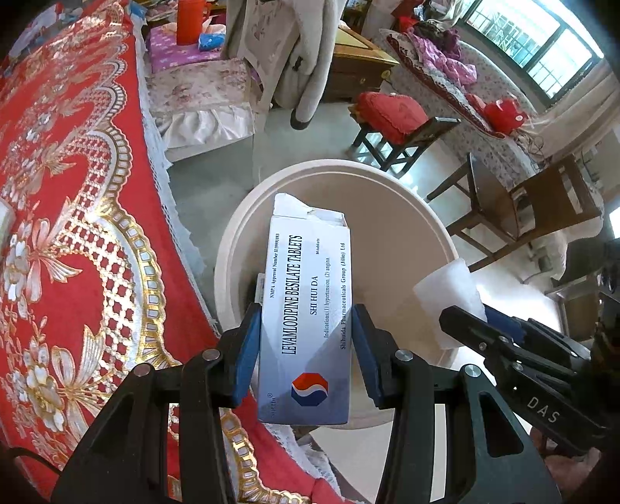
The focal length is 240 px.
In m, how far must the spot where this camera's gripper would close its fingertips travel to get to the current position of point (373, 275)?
0.283

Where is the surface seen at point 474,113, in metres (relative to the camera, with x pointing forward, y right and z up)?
(1.294, 1.325, 1.103)

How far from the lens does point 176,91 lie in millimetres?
509

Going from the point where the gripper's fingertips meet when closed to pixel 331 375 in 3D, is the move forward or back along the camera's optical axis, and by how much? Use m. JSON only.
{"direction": "back", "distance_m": 0.028}

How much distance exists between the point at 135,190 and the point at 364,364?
0.584 ft

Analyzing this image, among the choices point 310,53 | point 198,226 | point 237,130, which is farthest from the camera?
point 198,226

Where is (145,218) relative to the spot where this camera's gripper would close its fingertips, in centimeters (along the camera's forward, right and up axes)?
(0.3, -10.9, 5.8)

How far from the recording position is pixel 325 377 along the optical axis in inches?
3.99

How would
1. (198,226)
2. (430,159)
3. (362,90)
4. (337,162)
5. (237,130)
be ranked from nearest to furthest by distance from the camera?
(337,162) < (237,130) < (198,226) < (362,90) < (430,159)

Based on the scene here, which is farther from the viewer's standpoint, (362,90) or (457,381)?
(362,90)

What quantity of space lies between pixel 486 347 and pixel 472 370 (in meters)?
0.056

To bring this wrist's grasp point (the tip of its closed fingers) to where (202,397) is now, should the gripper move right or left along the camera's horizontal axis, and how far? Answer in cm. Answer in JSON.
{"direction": "left", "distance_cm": 3.0}

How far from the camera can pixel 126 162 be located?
137 millimetres

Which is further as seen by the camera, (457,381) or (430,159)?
(430,159)

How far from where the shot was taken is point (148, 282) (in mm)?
117

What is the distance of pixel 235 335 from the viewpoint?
0.089 metres

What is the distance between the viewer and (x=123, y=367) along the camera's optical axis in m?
0.092

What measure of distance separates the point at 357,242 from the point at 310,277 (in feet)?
0.851

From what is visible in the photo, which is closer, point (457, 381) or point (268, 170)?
point (457, 381)

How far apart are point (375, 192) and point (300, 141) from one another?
3.418 feet

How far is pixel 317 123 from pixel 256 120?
75.6 centimetres

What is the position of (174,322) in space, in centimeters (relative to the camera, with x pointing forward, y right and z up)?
(11.8, -7.6, -3.9)

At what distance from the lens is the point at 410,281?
31.1cm

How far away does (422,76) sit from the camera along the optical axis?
1.416 metres

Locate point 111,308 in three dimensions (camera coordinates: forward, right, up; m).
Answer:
(0.100, -0.112, -0.031)

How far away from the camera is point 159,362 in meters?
0.100

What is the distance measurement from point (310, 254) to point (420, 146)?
1270 mm
